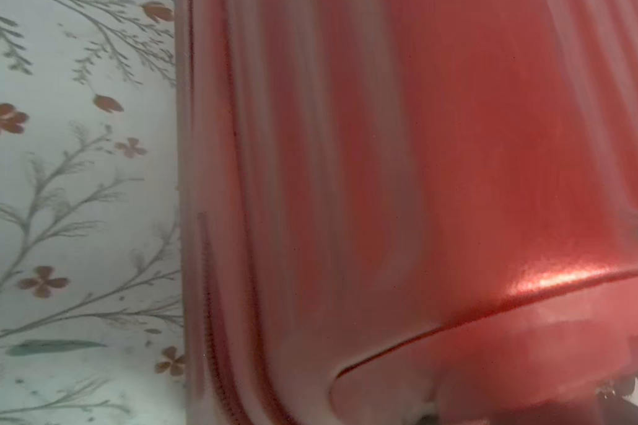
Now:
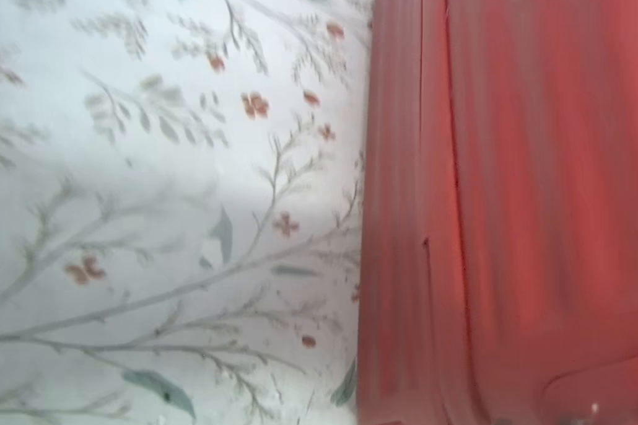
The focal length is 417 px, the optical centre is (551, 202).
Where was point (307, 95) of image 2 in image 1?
[101, 99]
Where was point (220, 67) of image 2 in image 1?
out of view
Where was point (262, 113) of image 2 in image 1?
[14, 130]
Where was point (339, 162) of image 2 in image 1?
[150, 185]
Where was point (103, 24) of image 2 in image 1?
out of view
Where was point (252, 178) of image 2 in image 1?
out of view
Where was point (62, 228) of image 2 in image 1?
out of view
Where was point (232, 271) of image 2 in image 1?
out of view
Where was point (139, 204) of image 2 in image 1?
out of view
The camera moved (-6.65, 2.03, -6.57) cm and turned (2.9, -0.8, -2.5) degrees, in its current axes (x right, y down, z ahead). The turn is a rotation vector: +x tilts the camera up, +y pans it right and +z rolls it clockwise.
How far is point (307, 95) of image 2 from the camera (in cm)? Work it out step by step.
In image 1: (101, 99)
Lens distortion: small
With the camera's turn undone = (101, 99) rotated by (-2.9, 0.8, 2.5) degrees = (123, 104)
Parallax in x = 123 − 307 = -184 px
Pixels from centre = 123 − 551 = -428 px
Depth = (focal length × move right − pixels from centre × move ahead) ÷ parallax = (417 × (-6.65) − (-428) × (-6.57)) ÷ (-184) = (-2773.05 − 2811.96) ÷ (-184) = -5585.01 ÷ (-184) = 30.4 cm
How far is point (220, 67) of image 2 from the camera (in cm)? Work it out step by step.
In image 1: out of view, so can't triangulate
Estimated depth ≈ 26.2 cm
